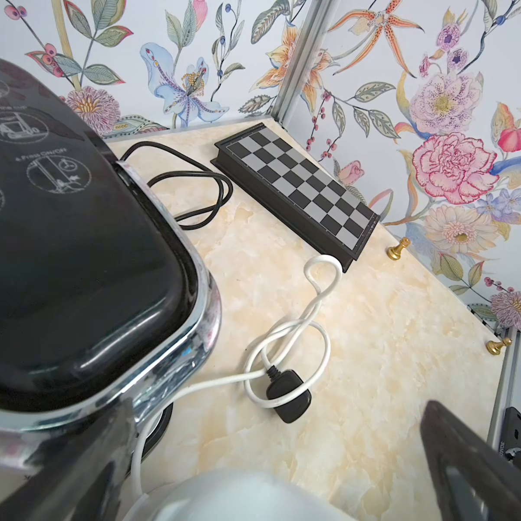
the black coffee machine at pixel (45, 301) left/right of gripper: left
Own-frame vertical end effector shift toward the black coffee machine at pixel (45, 301): up
